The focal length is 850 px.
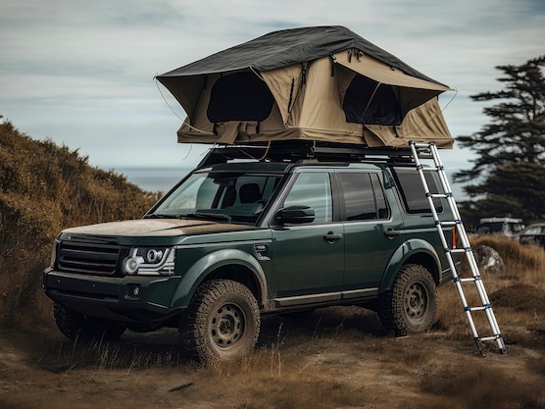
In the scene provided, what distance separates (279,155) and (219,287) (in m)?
2.43

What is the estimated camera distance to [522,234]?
2714 cm

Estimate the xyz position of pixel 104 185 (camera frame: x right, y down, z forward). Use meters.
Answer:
(-3.57, -0.40, 18.08)

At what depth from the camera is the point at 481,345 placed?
9856mm

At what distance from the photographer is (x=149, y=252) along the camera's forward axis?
8002 millimetres

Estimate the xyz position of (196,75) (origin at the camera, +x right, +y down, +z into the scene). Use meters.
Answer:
(-0.93, -1.58, 10.40)

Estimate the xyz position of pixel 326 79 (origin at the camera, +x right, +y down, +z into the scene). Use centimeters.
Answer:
(65, -149, 1015)

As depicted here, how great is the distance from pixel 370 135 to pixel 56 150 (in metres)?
9.42

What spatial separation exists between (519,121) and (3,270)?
54067 mm

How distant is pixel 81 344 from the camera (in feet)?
30.3

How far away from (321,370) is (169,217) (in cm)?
249

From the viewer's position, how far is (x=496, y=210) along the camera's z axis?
194 ft

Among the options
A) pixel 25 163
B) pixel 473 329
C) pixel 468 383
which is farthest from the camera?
pixel 25 163

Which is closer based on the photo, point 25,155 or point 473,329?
point 473,329

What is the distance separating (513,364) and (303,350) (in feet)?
7.41

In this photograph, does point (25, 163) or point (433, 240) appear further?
point (25, 163)

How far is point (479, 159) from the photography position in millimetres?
62867

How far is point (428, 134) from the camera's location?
11537mm

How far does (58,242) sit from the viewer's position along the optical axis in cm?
881

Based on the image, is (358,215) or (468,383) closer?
(468,383)

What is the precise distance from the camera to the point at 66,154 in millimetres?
17927

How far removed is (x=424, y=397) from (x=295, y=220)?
92.3 inches

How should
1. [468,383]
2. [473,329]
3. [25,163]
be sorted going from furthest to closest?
[25,163]
[473,329]
[468,383]
